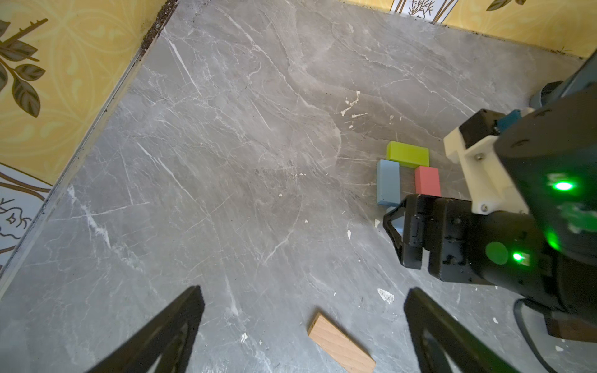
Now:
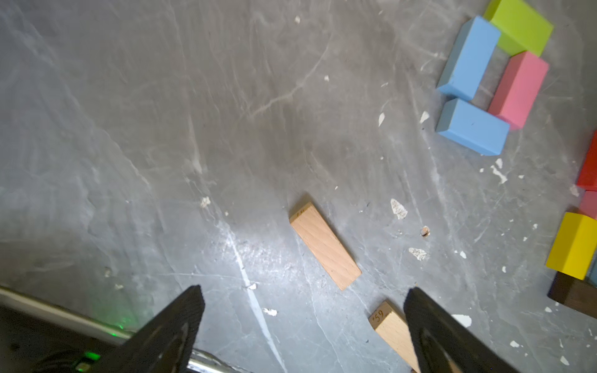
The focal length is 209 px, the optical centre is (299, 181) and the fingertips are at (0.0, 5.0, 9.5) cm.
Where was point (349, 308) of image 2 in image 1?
out of view
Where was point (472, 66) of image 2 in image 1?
[390, 186]
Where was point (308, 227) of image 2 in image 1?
[322, 335]
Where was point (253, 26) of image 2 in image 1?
[256, 207]
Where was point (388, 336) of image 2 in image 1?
out of view
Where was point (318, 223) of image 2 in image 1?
[329, 328]
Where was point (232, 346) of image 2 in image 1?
out of view
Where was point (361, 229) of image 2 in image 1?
[364, 322]
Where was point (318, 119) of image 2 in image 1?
[308, 249]
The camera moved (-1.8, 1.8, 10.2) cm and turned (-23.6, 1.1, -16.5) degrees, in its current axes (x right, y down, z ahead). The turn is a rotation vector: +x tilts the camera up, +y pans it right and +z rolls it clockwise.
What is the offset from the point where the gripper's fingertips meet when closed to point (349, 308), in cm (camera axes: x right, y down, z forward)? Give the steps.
Same point in image 1: out of view, so can't triangulate
Estimated depth ≈ 20.4 cm
Right of the camera ≈ 4.8 cm
Down from the camera ≈ 11.7 cm
From the fingertips = (right, down, depth) − fingertips = (4.8, 11.7, 20.4) − (0.0, 5.0, 9.5) = (4.8, 6.7, 10.9) cm
Would closing now pinch that exact spot? no
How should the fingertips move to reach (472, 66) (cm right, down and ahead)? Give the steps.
Same point in image 1: (390, 186)
Lens distortion: small
With the camera's turn undone = (390, 186) rotated by (23.6, -1.1, 16.5) degrees = (397, 125)
Disparity in x = 397 − 472 = -75 px
Pixels from centre = 397 − 299 = 98 px
Depth = (focal length × move right − pixels from centre × move ahead) ÷ disparity = (209 × (-1.8) − 98 × 10.2) ÷ (-75) = (-376.2 − 999.6) ÷ (-75) = -1375.8 ÷ (-75) = 18.3 cm
Right of the camera ≈ 15.2 cm
Down from the camera ≈ -9.3 cm
From the fingertips = (right, down, depth) − fingertips = (15.2, -9.3, 18.3) − (0.0, 5.0, 9.5) = (15.2, -14.3, 8.8) cm
Would closing now pinch that exact spot? no
